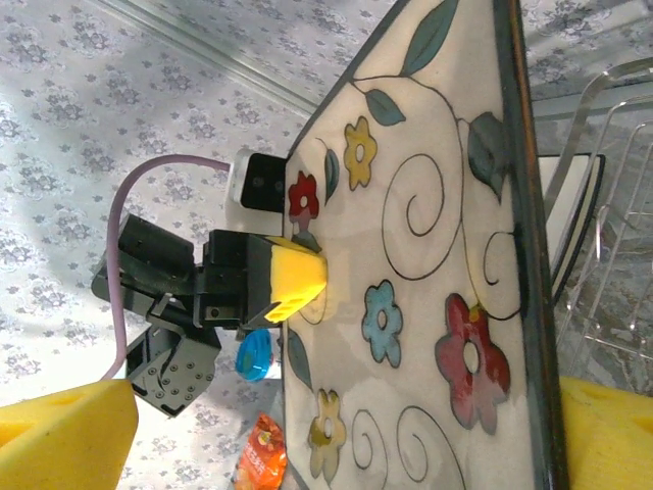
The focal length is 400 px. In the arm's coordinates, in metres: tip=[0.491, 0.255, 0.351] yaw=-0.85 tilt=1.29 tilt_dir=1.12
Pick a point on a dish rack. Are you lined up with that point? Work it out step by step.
Dish rack: at (604, 310)
Where the gripper would land if lowered vertically: (457, 421)
Gap right in the image ≈ -0.032 m (measured in the arm's xy plane; from this camera angle, the point appears right of the landing spot)
Gap up in the image ≈ 0.132 m
Image right, in the arm's axes = (cos(yaw), sin(yaw)) = (cos(-0.85), sin(-0.85)) = (0.660, -0.751)
Image up, in the arm's axes = (-sin(yaw), cos(yaw)) = (0.751, 0.660)
Move = gap right × image right + gap up × image up = -0.032 × (0.660, -0.751) + 0.132 × (0.751, 0.660) = (0.078, 0.111) m
Target = tip + move = (0.491, 0.255) + (0.078, 0.111) = (0.569, 0.366) m
Distance to move = √(0.078² + 0.111²) = 0.136 m
Lined up (within 0.02 m)? 0.136 ≥ 0.02, so no
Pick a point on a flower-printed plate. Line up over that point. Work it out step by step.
Flower-printed plate: at (420, 372)
Where the gripper would land if lowered vertically: (457, 421)
Gap right in the image ≈ -0.015 m
Gap up in the image ≈ 0.020 m
Image right, in the arm's axes = (cos(yaw), sin(yaw)) = (cos(-0.85), sin(-0.85)) = (0.660, -0.751)
Image up, in the arm's axes = (-sin(yaw), cos(yaw)) = (0.751, 0.660)
Move = gap right × image right + gap up × image up = -0.015 × (0.660, -0.751) + 0.020 × (0.751, 0.660) = (0.005, 0.024) m
Target = tip + move = (0.491, 0.255) + (0.005, 0.024) = (0.496, 0.279) m
Distance to move = √(0.005² + 0.024²) = 0.025 m
Lined up before moving (within 0.02 m)? 0.025 ≥ 0.02, so no
